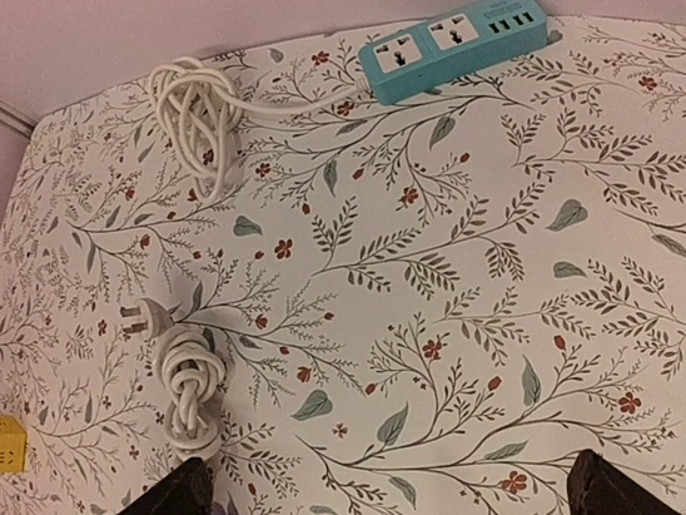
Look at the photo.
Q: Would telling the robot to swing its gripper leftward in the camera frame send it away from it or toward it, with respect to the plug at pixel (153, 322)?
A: Toward it
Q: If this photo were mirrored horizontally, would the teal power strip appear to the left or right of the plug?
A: Left
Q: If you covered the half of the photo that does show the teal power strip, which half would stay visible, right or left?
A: Left
